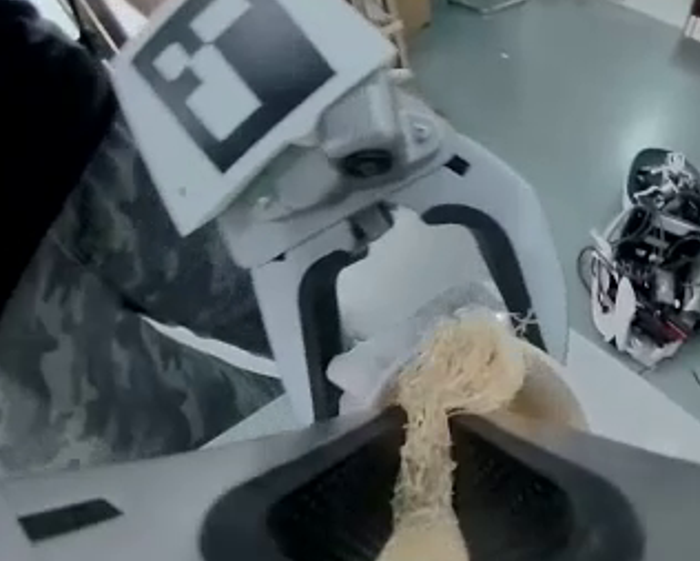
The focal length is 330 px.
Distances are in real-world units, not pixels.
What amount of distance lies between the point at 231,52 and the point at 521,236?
0.376 ft

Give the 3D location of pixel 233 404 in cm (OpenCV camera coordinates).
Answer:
(-13.2, 13.8, 37.4)

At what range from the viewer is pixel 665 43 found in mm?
1117

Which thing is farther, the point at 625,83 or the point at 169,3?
the point at 625,83

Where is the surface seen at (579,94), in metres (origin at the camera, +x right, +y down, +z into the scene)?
(1.018, -0.851, 1.143)

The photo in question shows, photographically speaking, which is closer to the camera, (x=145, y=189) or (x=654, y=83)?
(x=145, y=189)

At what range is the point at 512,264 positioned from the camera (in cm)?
11.7

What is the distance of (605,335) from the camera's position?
728 mm

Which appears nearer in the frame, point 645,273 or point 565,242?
point 645,273

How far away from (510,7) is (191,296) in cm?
260.5

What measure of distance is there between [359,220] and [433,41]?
2.115m

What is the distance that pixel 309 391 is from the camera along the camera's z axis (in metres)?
0.141

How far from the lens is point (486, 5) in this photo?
1.719 metres

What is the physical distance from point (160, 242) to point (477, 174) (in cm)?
27.0

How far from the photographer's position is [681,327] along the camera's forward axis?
0.620m

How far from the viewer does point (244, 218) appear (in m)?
0.129

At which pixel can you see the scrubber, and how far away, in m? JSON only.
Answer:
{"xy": [430, 426], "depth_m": 0.101}

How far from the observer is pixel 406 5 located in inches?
62.83
